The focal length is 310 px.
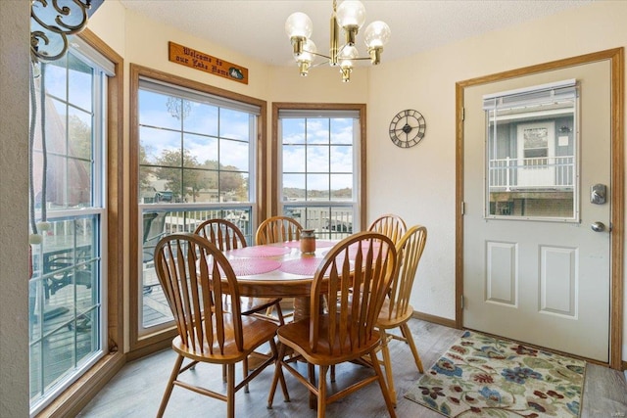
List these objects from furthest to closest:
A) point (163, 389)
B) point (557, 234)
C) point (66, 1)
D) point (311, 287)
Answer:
1. point (557, 234)
2. point (163, 389)
3. point (311, 287)
4. point (66, 1)

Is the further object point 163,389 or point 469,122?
point 469,122

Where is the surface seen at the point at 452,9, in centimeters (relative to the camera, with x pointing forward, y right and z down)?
(216, 96, -138)

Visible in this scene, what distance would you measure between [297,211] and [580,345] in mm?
2432

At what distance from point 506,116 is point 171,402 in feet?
9.76

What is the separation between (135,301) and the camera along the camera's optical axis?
2.19 meters

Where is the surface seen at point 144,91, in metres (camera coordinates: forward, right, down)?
(2.29, -1.24, -0.86)

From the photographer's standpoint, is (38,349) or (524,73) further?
(524,73)

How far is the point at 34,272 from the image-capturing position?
1461 mm

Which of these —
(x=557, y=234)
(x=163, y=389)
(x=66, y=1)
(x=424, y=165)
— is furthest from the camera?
(x=424, y=165)

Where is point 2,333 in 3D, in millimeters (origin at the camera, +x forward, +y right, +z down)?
(600, -599, 240)

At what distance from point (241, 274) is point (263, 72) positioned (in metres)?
2.24

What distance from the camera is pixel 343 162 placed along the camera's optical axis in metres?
3.20

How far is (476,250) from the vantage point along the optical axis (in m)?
2.56

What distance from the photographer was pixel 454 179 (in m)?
2.65

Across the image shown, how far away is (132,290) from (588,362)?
3142 mm

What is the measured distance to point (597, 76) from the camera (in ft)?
6.79

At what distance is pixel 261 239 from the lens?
2.58 meters

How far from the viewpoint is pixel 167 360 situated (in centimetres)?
218

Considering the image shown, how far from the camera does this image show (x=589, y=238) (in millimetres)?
2104

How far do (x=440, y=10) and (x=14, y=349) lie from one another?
107 inches

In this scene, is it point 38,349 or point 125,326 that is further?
point 125,326

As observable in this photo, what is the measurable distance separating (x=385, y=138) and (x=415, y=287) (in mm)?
1439
